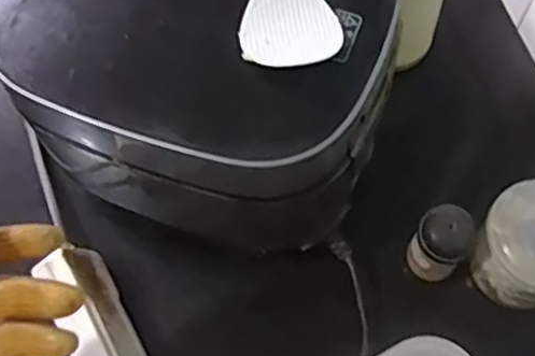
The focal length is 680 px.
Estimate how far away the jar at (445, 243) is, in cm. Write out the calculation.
Edges: (441, 204), (441, 281)
Physical size ≈ 6.5 cm
Apparent size = 281 - 204 = 77 px
Distance from the camera = focal length * physical size / apparent size = 680 * 6.5 / 77 = 57.4 cm
